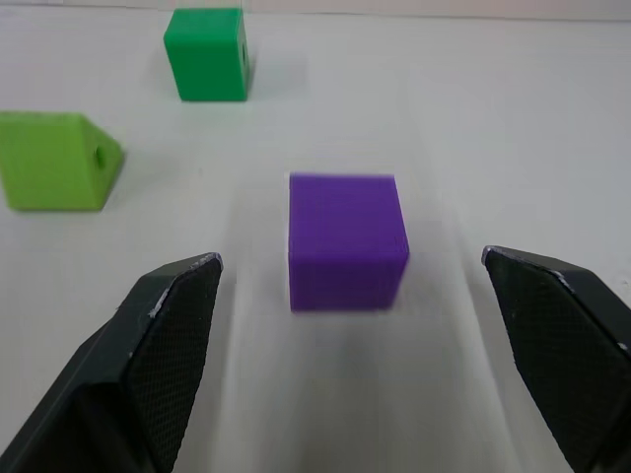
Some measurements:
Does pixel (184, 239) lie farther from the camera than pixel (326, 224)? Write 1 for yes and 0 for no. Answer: 1
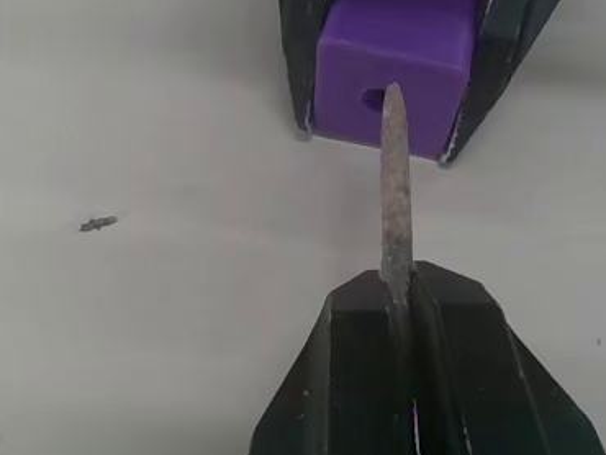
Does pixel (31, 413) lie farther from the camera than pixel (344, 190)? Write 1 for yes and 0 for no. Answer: 0
